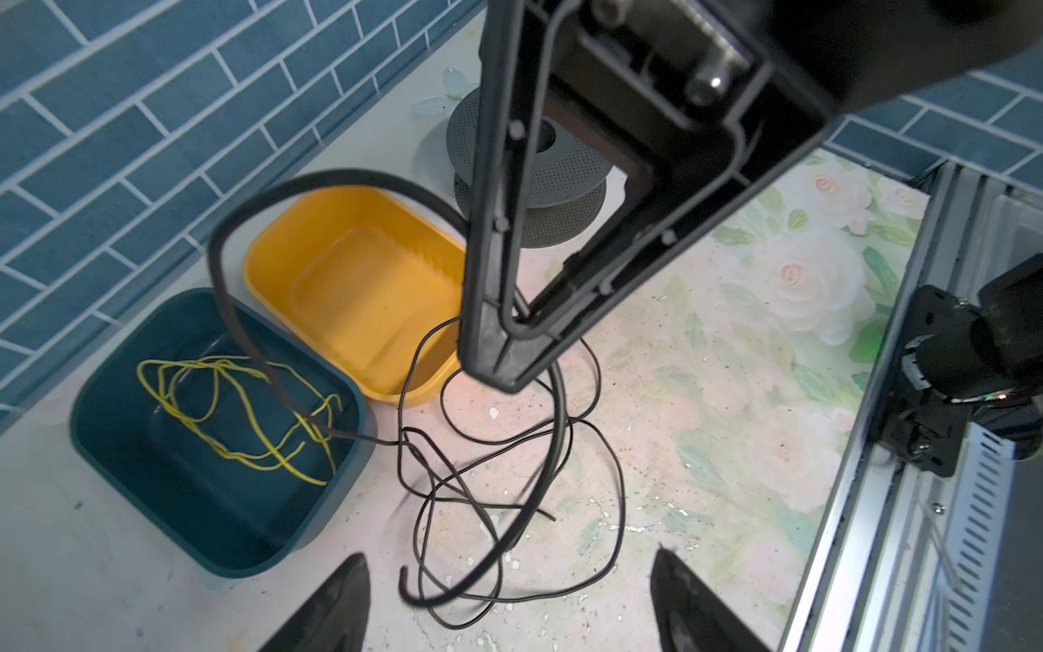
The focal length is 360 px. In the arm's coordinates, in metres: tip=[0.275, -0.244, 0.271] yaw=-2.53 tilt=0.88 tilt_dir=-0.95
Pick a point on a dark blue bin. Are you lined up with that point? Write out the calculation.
Dark blue bin: at (215, 542)
Spot straight below the gripper: (505, 540)
Error right in the image ≈ -0.239 m
Error up in the image ≈ 0.001 m
Image right, in the arm's axes = (cos(yaw), sin(yaw)) = (cos(-2.53), sin(-2.53)) = (-0.819, -0.574)
Image up, in the arm's axes = (-sin(yaw), cos(yaw)) = (0.574, -0.819)
Move = error right × image right + error up × image up = -0.239 × (-0.819, -0.574) + 0.001 × (0.574, -0.819) = (0.196, 0.136) m
New position = tip + move = (0.275, -0.244) + (0.196, 0.136) = (0.471, -0.108) m
Length of the move = √(0.196² + 0.136²) = 0.239 m
Lined up (within 0.02 m)? 0.239 ≥ 0.02, so no
